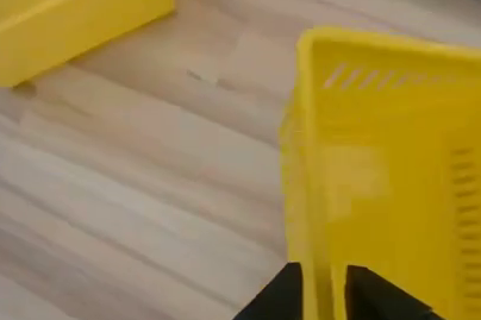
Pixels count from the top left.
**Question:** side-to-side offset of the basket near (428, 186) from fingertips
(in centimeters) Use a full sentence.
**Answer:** Lining my fingers up with the basket near (428, 186) takes a sideways move of 5.8 centimeters to the right.

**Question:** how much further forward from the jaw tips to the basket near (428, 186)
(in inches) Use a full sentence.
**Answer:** Measured along the approach axis, the fingertips are short of the basket near (428, 186) by 3.6 inches.

